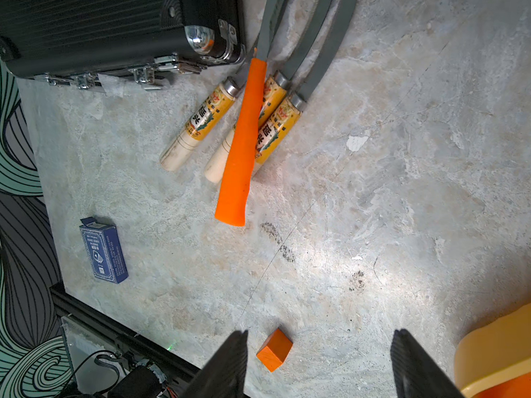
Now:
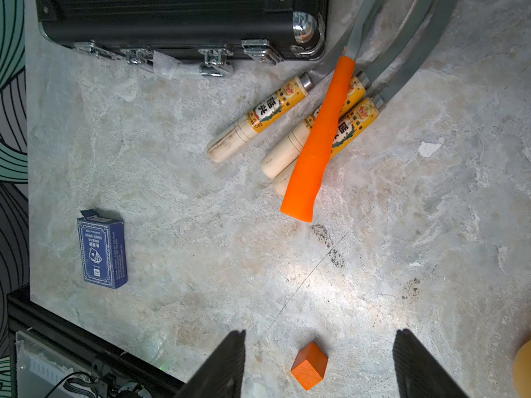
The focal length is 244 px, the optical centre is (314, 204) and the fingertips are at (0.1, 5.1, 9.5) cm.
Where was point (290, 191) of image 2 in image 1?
[221, 199]
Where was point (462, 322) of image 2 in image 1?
[408, 313]
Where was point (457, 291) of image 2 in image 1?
[399, 284]
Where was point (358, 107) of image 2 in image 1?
[278, 108]
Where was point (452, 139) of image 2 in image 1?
[378, 130]
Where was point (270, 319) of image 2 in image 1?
[241, 308]
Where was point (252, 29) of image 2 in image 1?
[157, 47]
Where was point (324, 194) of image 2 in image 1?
[268, 194]
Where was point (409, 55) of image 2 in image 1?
[323, 45]
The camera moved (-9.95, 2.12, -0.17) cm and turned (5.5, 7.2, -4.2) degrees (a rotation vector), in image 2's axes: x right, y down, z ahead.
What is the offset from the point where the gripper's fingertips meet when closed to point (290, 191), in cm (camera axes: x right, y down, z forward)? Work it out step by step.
Same point in image 1: (221, 199)
Lens distortion: small
Without the rotation = (221, 199) rotated by (-5.5, -7.2, 4.2) degrees = (184, 214)
Disparity in x = 184 - 290 = -106 px
Pixels from centre = 184 - 314 = -130 px
Depth = (focal length * move right - pixels from centre * move ahead) / disparity = (244 * (-9.95) - (-130) * (-0.17)) / (-106) = (-2427.8 - 22.1) / (-106) = -2449.9 / (-106) = 23.1 cm
Right of the camera = (x - centre x) * depth / focal length = (290 - 314) * 23.1 / 244 = -2.3 cm
Down from the camera = (y - centre y) * depth / focal length = (191 - 204) * 23.1 / 244 = -1.2 cm
From the fingertips = (right, down, depth) - fingertips = (-2.3, -1.2, 23.1) - (0.1, 5.1, 9.5) = (-2.4, -6.3, 13.6) cm
If I closed now, would that point be between the fingertips? no
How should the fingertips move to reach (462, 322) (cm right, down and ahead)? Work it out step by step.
Same point in image 1: (408, 313)
Lens distortion: small
Without the rotation = (408, 313) rotated by (-5.5, -7.2, 4.2) degrees = (369, 343)
Disparity in x = 369 - 462 = -93 px
Pixels from centre = 369 - 314 = 55 px
Depth = (focal length * move right - pixels from centre * move ahead) / disparity = (244 * (-9.95) - 55 * (-0.17)) / (-93) = (-2427.8 - (-9.35)) / (-93) = -2418.45 / (-93) = 26.0 cm
Right of the camera ~ 15.8 cm
Down from the camera ~ 11.8 cm
From the fingertips = (right, down, depth) - fingertips = (15.8, 11.8, 26.0) - (0.1, 5.1, 9.5) = (15.7, 6.7, 16.5) cm
If I closed now, would that point be between the fingertips? no
